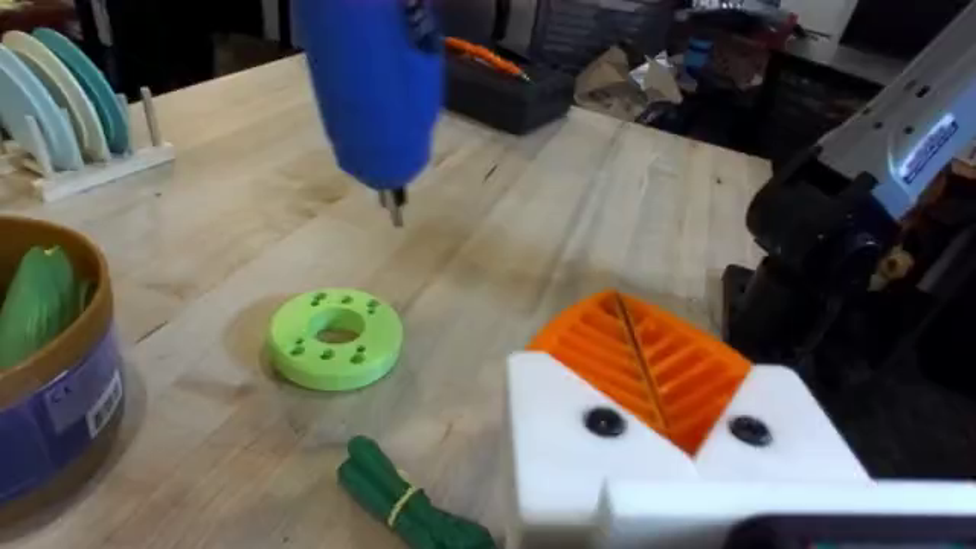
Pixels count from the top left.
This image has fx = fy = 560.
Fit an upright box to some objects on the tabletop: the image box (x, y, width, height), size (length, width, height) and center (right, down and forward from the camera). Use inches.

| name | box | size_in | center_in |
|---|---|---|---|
| lime green plastic ring | [268, 288, 136, 102] | [3.4, 3.2, 0.8] | [-4.1, 1.9, 15.2] |

